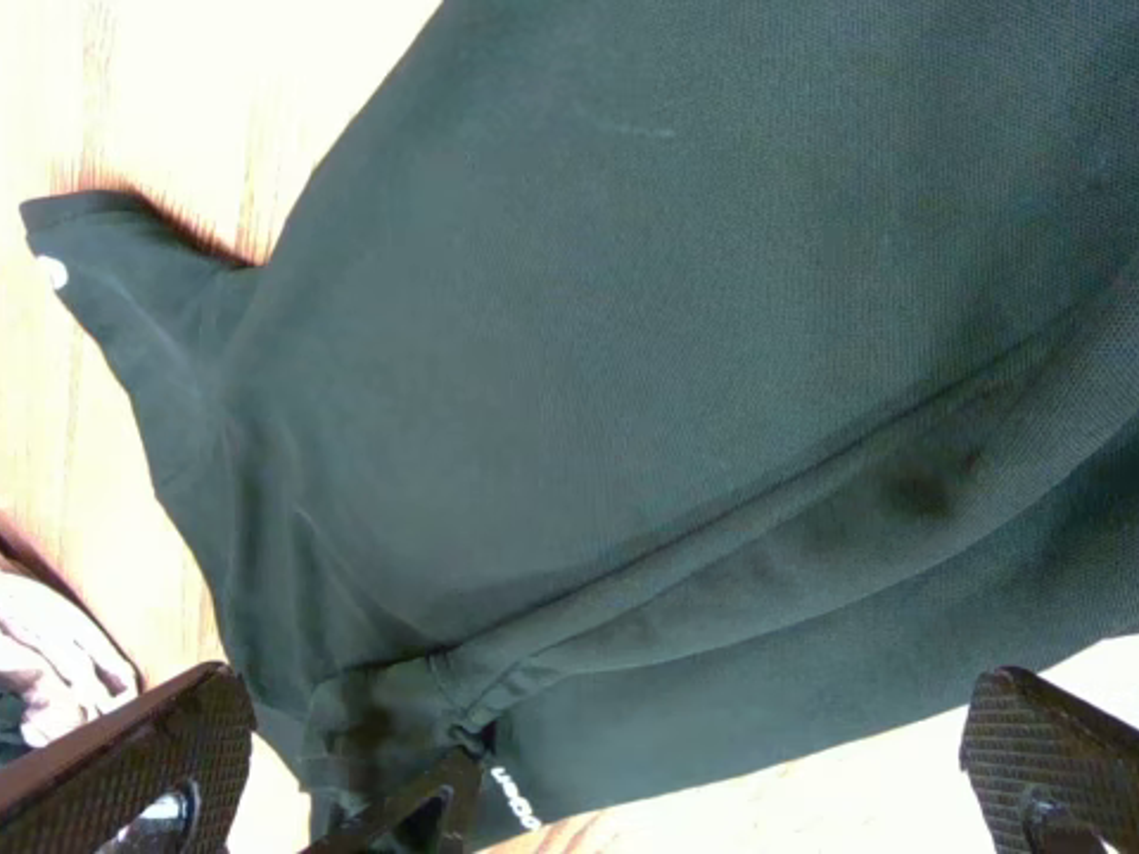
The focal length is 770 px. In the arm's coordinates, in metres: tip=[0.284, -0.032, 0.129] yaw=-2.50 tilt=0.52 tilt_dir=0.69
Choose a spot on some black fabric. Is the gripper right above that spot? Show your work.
Black fabric: at (774, 380)
Going straight down, the gripper lands at: (872, 358)
Gap right in the picture ≈ -0.026 m
Gap up in the picture ≈ -0.012 m
Picture right, in the arm's axes = (cos(yaw), sin(yaw)) = (cos(-2.50), sin(-2.50)) = (-0.801, -0.598)
Picture up, in the arm's axes = (-sin(yaw), cos(yaw)) = (0.598, -0.801)
Move = gap right * picture right + gap up * picture up = -0.026 * (-0.801, -0.598) + (-0.012) * (0.598, -0.801) = (0.014, 0.025) m
Target = tip + move = (0.284, -0.032) + (0.014, 0.025) = (0.298, -0.007) m
Length of the move = sqrt(0.014^2 + 0.025^2) = 0.029 m
Lined up (within 0.02 m)? 0.029 >= 0.02, so no
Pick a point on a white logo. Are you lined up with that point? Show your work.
White logo: at (501, 774)
Going straight down, the gripper lands at: (872, 358)
Gap right in the picture ≈ -0.127 m
Gap up in the picture ≈ -0.221 m
Picture right, in the arm's axes = (cos(yaw), sin(yaw)) = (cos(-2.50), sin(-2.50)) = (-0.801, -0.598)
Picture up, in the arm's axes = (-sin(yaw), cos(yaw)) = (0.598, -0.801)
Move = gap right * picture right + gap up * picture up = -0.127 * (-0.801, -0.598) + (-0.221) * (0.598, -0.801) = (-0.030, 0.253) m
Target = tip + move = (0.284, -0.032) + (-0.030, 0.253) = (0.254, 0.221) m
Length of the move = sqrt((-0.030)^2 + 0.253^2) = 0.255 m
Lined up (within 0.02 m)? 0.255 >= 0.02, so no
